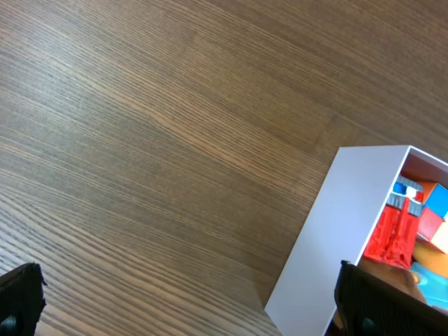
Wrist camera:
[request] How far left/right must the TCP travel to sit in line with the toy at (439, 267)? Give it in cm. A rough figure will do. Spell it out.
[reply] Right twenty-five centimetres
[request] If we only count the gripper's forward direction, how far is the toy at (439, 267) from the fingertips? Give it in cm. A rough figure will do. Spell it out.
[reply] Sixteen centimetres
